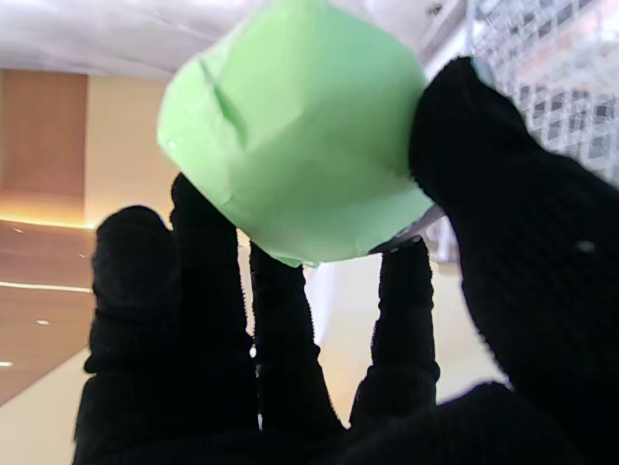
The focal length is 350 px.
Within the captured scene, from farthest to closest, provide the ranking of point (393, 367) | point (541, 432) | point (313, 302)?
point (313, 302)
point (393, 367)
point (541, 432)

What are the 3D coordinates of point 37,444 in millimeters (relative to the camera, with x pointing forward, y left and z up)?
(519, 405, -315)

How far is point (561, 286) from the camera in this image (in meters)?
0.05

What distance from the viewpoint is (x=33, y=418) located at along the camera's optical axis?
522 mm

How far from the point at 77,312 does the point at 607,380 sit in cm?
62.0

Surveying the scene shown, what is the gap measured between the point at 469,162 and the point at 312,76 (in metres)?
0.04

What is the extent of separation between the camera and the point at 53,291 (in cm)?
52.4

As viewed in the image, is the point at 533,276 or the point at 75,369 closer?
the point at 533,276

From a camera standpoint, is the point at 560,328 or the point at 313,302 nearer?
the point at 560,328

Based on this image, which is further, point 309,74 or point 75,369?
point 75,369

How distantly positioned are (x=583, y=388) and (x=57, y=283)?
0.63 m

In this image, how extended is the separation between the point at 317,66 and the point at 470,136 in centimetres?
3.6

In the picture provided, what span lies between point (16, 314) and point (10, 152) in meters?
0.24

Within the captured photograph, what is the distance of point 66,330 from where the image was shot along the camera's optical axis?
523 millimetres

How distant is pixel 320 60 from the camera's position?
79 mm

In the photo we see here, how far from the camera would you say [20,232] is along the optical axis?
53.0 centimetres

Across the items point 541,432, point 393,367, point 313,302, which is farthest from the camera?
point 313,302

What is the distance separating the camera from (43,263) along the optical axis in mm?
525

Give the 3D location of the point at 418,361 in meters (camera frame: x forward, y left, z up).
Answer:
(0.128, -0.040, -0.047)

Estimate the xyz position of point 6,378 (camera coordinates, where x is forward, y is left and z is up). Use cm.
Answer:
(52.4, 45.4, -21.9)

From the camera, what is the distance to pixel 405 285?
14.0cm

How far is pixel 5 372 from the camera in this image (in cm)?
52.4

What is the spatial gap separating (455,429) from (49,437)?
0.68 metres
